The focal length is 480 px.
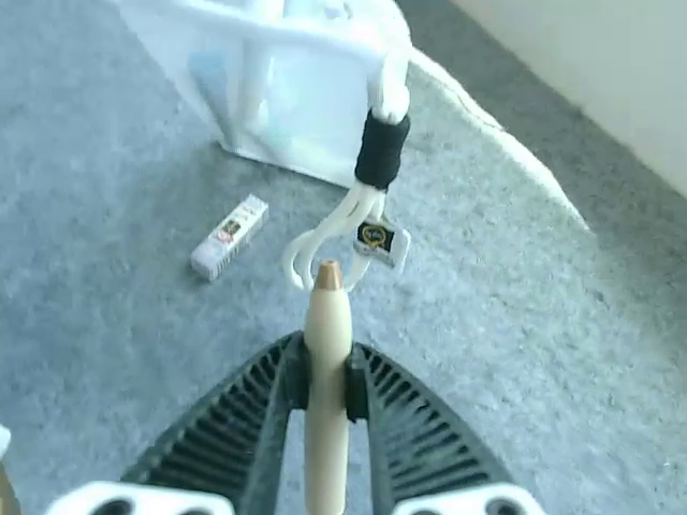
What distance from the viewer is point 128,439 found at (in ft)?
0.763

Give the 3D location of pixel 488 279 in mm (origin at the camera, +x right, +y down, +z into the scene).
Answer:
(88, 14, 319)

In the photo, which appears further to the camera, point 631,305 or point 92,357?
point 631,305

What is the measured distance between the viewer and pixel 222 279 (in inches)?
11.25

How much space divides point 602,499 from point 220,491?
0.826ft

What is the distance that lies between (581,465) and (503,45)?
381mm

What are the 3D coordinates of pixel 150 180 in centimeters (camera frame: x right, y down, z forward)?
(-13.2, -5.0, 31.3)

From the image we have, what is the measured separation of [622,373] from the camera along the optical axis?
0.300 m

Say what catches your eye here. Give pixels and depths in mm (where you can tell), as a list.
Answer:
- beige pencil [324, 364]: 121 mm
- pouch [290, 74]
- eraser [228, 235]: 286 mm

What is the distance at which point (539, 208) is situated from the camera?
363 millimetres

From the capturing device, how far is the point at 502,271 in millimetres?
324

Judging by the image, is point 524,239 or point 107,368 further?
point 524,239

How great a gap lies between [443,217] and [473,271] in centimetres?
4.6

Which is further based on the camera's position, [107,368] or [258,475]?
[107,368]

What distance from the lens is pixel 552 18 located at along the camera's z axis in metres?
0.456

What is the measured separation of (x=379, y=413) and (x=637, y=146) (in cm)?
42.9

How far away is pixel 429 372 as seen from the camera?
277 millimetres

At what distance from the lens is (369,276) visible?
0.997 ft
